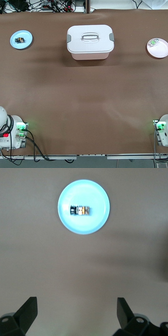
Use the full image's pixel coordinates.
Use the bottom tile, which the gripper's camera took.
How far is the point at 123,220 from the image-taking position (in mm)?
508

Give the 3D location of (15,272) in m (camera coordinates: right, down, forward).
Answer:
(-0.291, 0.087, 0.578)

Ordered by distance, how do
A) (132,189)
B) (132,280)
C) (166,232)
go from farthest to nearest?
(132,280) > (166,232) > (132,189)

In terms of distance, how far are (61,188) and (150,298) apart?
57.6cm

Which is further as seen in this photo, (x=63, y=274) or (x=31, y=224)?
(x=63, y=274)

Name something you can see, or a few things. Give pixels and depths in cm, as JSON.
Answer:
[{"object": "blue plate", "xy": [95, 224], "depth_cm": 50.8}]

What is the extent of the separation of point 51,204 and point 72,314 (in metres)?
0.480

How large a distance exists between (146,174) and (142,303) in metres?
0.513

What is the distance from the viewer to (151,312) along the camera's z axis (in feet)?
1.966

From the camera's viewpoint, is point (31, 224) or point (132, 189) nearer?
point (132, 189)

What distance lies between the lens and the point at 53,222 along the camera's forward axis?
52.0cm

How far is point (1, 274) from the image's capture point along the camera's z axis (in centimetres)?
58.3

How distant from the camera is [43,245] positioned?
544 millimetres

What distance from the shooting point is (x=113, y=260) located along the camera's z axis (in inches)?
21.55

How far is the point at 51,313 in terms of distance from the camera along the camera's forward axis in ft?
2.039

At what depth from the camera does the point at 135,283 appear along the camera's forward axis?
1.863ft

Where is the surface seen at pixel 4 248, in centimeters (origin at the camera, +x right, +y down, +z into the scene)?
(-32.6, -1.2, 55.4)

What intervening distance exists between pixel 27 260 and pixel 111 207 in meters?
0.392
